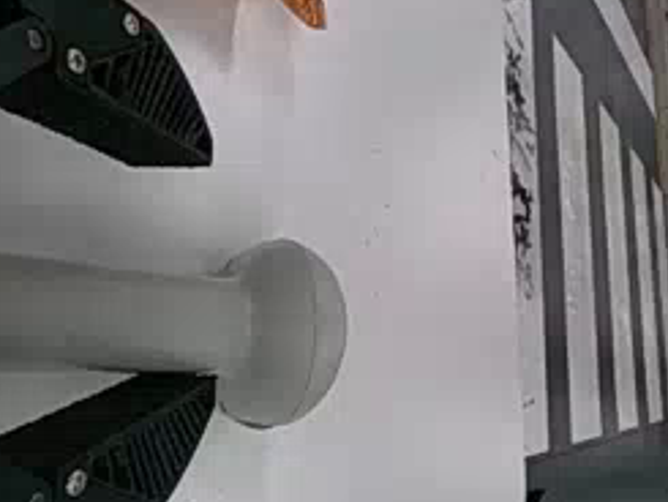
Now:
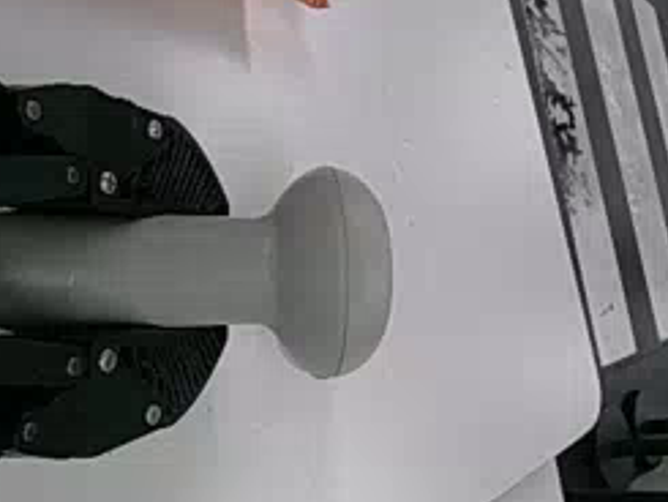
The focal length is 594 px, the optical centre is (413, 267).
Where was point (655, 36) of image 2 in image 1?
[615, 155]
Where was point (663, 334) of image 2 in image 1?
[576, 437]
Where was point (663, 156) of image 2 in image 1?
[604, 266]
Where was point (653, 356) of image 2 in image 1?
[562, 457]
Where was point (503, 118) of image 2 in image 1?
[480, 202]
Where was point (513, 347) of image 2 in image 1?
[449, 439]
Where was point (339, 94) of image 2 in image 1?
[329, 143]
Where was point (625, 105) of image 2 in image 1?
[578, 210]
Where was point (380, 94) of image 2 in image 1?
[369, 152]
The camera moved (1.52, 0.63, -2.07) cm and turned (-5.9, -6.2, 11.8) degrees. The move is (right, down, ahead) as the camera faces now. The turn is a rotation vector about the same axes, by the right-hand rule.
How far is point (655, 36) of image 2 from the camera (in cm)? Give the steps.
In image 1: (615, 155)
Lens distortion: small
Corrected for the turn = (615, 155) rotated by (5.9, 6.2, -11.8) degrees = (660, 35)
Disparity in x = 660 − 655 = 5 px, too small to triangulate
Depth ≈ 408.2 cm
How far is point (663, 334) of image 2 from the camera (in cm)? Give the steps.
In image 1: (576, 437)
Lens distortion: small
Corrected for the turn = (576, 437) rotated by (5.9, 6.2, -11.8) degrees = (669, 334)
Disparity in x = 669 − 663 = 6 px, too small to triangulate
Depth ≈ 295.8 cm
